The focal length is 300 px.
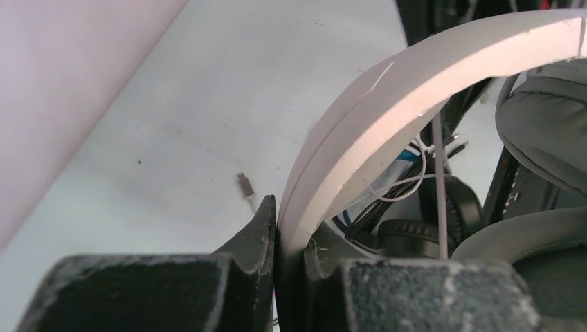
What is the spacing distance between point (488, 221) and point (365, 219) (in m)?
0.197

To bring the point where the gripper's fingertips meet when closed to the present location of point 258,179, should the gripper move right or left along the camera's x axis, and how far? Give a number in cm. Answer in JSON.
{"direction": "left", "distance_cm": 6.2}

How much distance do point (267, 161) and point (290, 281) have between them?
43.6cm

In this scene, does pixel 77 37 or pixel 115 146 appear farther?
pixel 115 146

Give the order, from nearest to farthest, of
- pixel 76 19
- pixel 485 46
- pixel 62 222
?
pixel 485 46 < pixel 76 19 < pixel 62 222

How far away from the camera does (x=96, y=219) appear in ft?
1.730

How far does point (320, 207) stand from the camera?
3.49 inches

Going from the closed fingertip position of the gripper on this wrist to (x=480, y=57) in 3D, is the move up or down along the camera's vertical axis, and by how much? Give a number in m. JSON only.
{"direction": "up", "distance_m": 0.047}

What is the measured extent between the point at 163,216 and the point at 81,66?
310 mm

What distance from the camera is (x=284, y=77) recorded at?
57.7 cm

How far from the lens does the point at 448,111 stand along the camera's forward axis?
6.94 inches

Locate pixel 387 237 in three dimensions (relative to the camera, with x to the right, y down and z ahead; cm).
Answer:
(12.0, 9.2, 38.7)

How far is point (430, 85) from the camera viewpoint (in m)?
0.080

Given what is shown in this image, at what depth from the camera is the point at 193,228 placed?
0.500 metres

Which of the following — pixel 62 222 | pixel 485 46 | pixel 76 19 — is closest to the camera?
pixel 485 46

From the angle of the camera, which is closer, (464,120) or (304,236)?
(304,236)

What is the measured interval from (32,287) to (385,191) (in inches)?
24.09

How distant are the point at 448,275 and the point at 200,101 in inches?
23.73

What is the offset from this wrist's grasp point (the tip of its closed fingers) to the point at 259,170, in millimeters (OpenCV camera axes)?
(-60, -11, 371)

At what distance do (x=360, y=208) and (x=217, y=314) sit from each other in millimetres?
458

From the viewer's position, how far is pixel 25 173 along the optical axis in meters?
0.521

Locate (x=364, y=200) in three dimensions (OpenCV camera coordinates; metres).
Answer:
(0.110, 0.055, 0.476)

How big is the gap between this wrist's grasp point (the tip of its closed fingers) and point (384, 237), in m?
0.280

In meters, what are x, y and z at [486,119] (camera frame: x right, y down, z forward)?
(0.325, -0.081, 0.501)

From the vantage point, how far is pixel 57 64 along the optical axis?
1.625 ft

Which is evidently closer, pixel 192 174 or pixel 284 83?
pixel 192 174

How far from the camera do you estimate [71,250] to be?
0.514 meters
